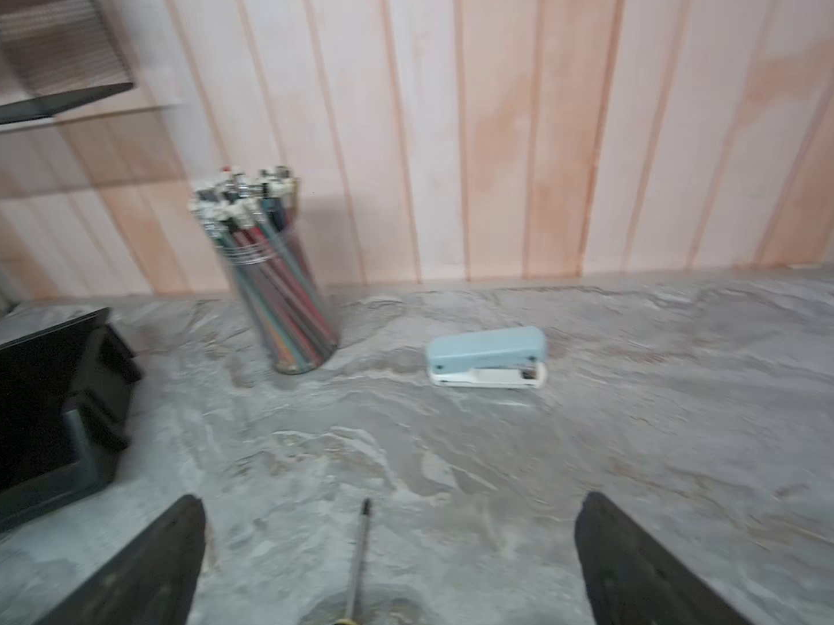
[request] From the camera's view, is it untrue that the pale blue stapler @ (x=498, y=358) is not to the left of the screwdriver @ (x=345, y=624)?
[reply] no
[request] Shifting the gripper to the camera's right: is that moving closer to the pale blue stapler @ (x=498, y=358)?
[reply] yes
